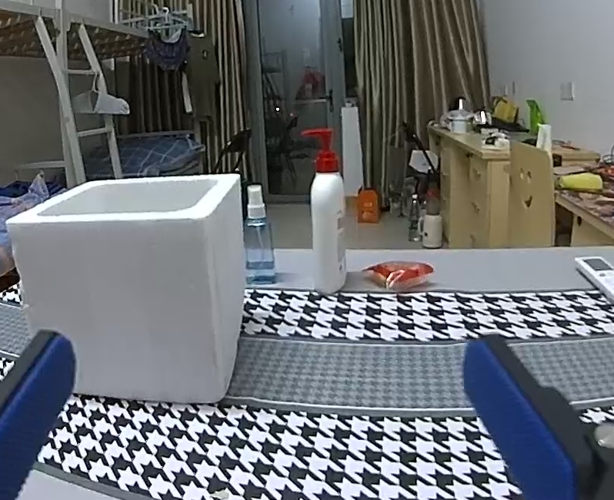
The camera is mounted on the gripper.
What's the range from the camera to point (205,293), in millimetres? Number only. 338
Tell me how far into the scene point (339,109) sits, measured from the camera. Measure in millimetres. Number only. 4053
Depth check: is point (421,378) in front of point (482,239) from the camera's point of view? Reply YES or NO. YES.
What's the distance to point (229,256) from the camera position, in millimetres? Number only. 407
From where this photo was taken, how far away is point (134,260), in millimetres? Number only. 331
How far away does point (181,159) sit from the point where this was shot, in millimetres? Number only. 3566
How far do you reckon point (205,293) is from point (181,159), in millimetres? Number only. 3433
